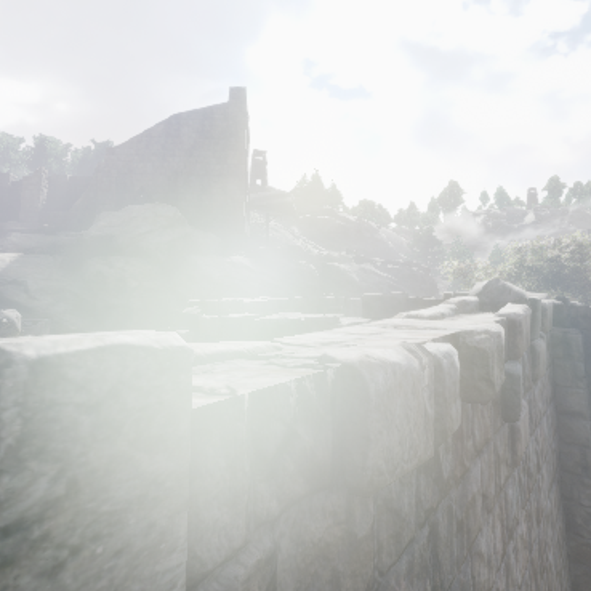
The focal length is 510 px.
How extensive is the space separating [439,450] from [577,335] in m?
5.33

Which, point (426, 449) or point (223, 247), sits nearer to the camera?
point (426, 449)

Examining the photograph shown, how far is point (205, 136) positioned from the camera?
37388 millimetres

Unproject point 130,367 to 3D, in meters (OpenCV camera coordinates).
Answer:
(-0.26, 0.11, 0.84)

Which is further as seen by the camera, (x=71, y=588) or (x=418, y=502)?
(x=418, y=502)

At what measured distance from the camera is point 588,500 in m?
6.92

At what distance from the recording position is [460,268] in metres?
29.5

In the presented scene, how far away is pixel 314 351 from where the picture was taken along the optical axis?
1968 millimetres

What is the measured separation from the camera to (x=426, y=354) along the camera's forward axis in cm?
189

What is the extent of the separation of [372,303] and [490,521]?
5466 mm

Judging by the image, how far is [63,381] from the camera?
74 centimetres

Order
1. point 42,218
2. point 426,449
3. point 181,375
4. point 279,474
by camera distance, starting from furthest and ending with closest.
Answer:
point 42,218 > point 426,449 > point 279,474 > point 181,375

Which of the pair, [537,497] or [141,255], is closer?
[537,497]

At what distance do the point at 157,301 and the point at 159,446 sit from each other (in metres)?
29.0

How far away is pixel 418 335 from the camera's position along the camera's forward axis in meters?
2.58

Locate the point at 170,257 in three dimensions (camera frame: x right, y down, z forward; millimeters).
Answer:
(-7525, -2465, 30681)

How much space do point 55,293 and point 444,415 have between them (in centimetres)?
2954

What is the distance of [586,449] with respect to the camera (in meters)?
6.90

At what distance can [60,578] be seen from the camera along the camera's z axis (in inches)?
29.6

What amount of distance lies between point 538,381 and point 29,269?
1161 inches

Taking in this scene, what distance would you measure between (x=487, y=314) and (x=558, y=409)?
329 centimetres

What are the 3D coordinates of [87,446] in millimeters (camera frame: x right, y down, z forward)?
(-303, 213, 779)

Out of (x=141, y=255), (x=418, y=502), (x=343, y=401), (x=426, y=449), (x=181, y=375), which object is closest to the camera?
(x=181, y=375)
